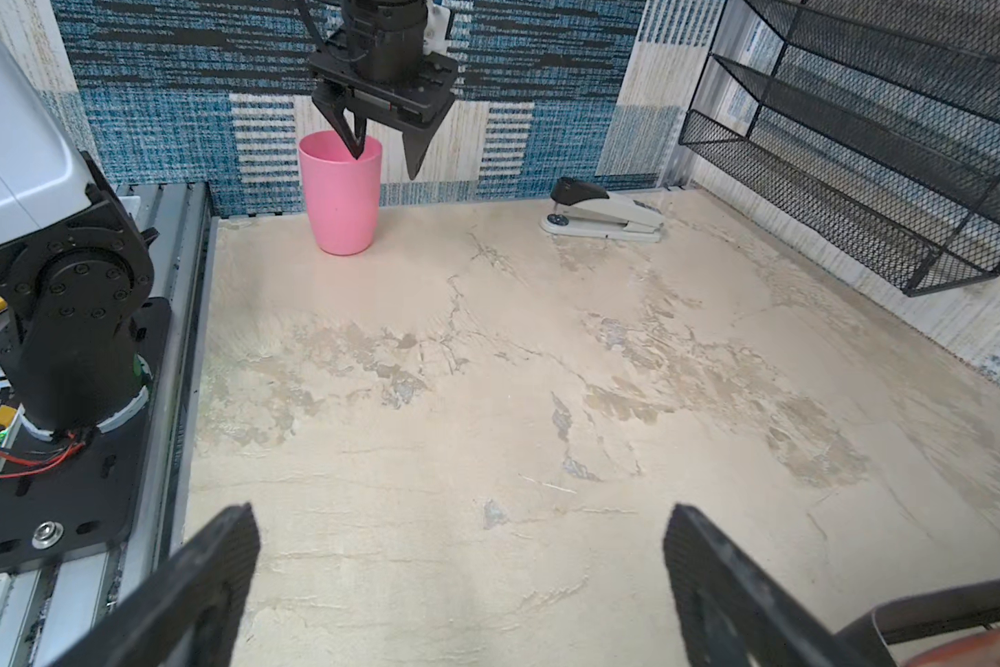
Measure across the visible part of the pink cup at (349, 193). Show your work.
True size ≈ 7.4 cm
Edge pixels: (303, 193), (380, 193)
Apparent size = 380 - 303 = 77 px
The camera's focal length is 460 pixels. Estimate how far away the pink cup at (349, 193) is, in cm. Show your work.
Depth = focal length · true size / apparent size = 460 · 7.4 / 77 = 44.2 cm
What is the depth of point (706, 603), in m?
0.082
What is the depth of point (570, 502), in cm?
30.8
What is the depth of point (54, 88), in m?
0.478
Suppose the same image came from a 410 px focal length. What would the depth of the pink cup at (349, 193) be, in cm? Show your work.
Depth = focal length · true size / apparent size = 410 · 7.4 / 77 = 39.4 cm
